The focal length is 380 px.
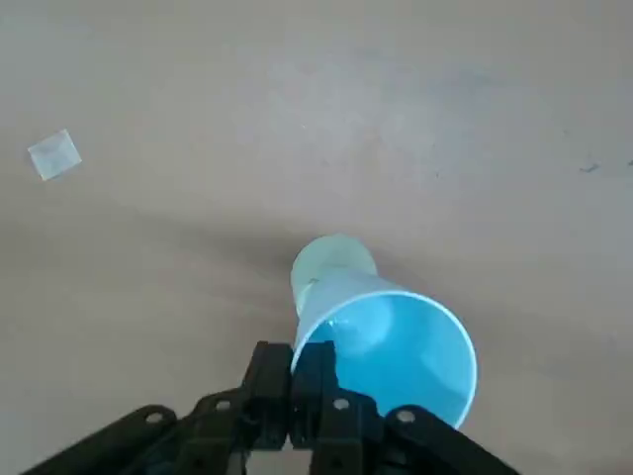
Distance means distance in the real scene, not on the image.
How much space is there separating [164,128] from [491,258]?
302 millimetres

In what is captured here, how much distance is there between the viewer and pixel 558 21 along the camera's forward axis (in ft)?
0.982

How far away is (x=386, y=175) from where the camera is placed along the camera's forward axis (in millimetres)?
323

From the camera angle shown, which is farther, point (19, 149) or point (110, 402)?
point (110, 402)

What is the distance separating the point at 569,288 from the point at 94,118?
1.434ft

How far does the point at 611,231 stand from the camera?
0.324 meters

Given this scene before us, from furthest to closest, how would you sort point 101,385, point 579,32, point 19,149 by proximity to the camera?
1. point 101,385
2. point 19,149
3. point 579,32

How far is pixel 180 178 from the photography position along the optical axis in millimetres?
330

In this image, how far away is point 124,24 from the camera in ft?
1.022

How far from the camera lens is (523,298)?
13.23 inches

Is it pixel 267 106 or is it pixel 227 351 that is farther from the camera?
pixel 227 351

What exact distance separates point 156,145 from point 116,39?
0.091 meters

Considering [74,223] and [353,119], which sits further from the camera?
[74,223]

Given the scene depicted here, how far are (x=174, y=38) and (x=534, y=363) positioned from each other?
422 mm

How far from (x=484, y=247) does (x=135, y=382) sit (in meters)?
0.344

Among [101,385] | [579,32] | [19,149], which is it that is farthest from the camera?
[101,385]

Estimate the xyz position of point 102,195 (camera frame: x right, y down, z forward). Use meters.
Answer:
(-0.191, -0.041, 0.335)

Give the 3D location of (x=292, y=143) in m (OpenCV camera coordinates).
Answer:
(-0.023, -0.082, 0.322)

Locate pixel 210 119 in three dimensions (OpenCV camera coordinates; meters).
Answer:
(-0.092, -0.103, 0.321)

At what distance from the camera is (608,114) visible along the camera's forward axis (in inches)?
12.17

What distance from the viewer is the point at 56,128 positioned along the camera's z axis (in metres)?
0.327

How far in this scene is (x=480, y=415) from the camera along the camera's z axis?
35.6 centimetres

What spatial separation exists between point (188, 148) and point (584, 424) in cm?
43.7
